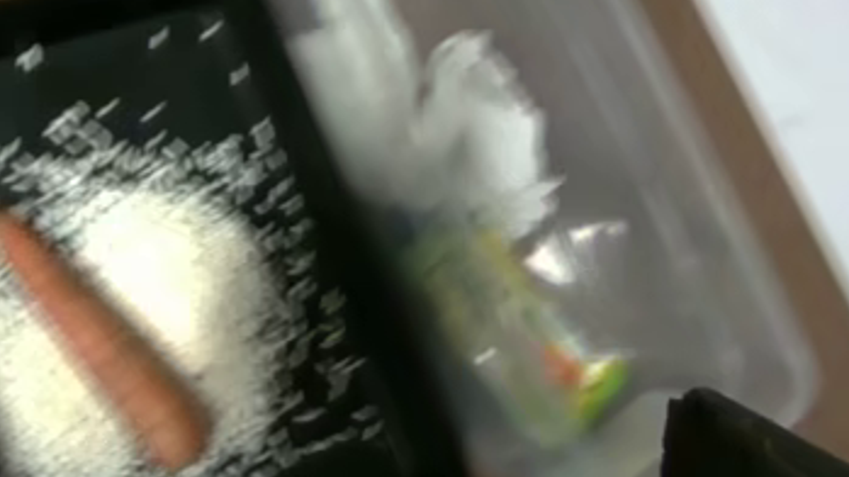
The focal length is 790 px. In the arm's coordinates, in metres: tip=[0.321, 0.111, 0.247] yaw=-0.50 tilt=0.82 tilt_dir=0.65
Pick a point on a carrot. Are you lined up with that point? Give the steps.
Carrot: at (142, 388)
Going straight down, the gripper lands at: (56, 394)
Error right in the picture ≈ 0.029 m
Error up in the picture ≈ 0.003 m
Picture right, in the arm's axes = (cos(yaw), sin(yaw)) = (cos(-0.50), sin(-0.50)) = (0.878, -0.479)
Picture up, in the arm's axes = (-sin(yaw), cos(yaw)) = (0.479, 0.878)
Move = error right × picture right + error up × picture up = 0.029 × (0.878, -0.479) + 0.003 × (0.479, 0.878) = (0.027, -0.011) m
Target = tip + move = (0.321, 0.111) + (0.027, -0.011) = (0.348, 0.100) m
Distance to move = √(0.027² + (-0.011)²) = 0.029 m
Lined up (within 0.02 m)? 0.029 ≥ 0.02, so no
